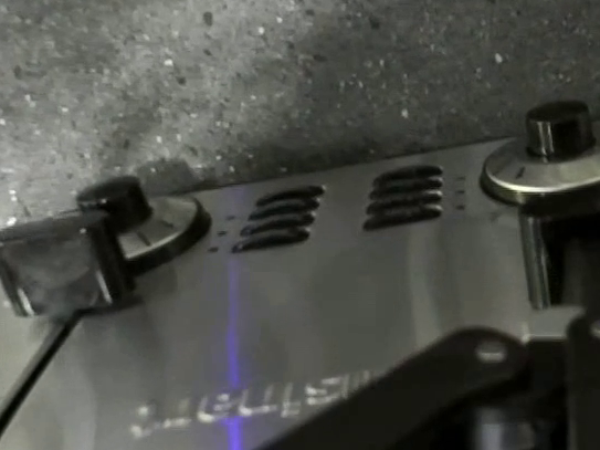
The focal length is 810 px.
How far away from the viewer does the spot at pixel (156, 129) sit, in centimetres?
About 30.1 centimetres
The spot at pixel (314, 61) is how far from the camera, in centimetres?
About 28.2 centimetres
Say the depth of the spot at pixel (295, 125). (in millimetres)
About 293 millimetres
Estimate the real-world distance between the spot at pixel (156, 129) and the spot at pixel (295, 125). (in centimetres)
About 4.9 centimetres
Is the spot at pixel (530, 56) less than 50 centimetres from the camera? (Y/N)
Y
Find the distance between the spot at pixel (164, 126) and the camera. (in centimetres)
About 30.0 centimetres
